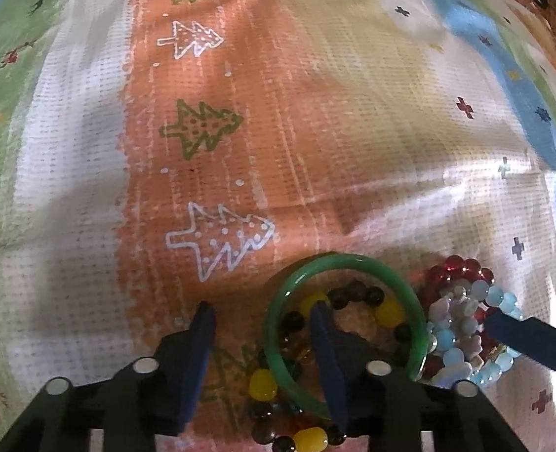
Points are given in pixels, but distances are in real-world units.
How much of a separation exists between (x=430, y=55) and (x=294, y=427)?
268 millimetres

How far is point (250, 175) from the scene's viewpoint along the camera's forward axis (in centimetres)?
13.9

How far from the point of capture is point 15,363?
3.33 inches

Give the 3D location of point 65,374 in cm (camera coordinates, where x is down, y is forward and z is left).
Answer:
(6.1, 9.2, 8.8)

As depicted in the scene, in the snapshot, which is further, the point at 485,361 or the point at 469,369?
the point at 485,361

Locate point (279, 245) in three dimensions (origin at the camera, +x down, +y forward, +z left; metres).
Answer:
(0.008, 0.123, -0.001)

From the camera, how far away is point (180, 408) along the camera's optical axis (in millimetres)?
62

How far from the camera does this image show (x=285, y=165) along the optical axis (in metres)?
0.14

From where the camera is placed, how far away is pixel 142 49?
5.92 inches

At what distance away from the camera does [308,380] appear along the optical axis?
0.12 m

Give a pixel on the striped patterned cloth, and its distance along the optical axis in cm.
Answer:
(305,118), 15.3 cm

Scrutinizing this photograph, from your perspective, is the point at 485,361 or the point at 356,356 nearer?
the point at 356,356

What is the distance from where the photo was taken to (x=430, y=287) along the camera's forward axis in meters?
0.14

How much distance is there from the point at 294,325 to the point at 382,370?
54mm

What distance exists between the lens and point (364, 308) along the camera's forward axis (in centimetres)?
13.4

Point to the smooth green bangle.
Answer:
(342, 264)

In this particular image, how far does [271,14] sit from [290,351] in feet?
0.70

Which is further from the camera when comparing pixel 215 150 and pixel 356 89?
pixel 356 89

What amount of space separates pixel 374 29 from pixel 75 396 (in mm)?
272
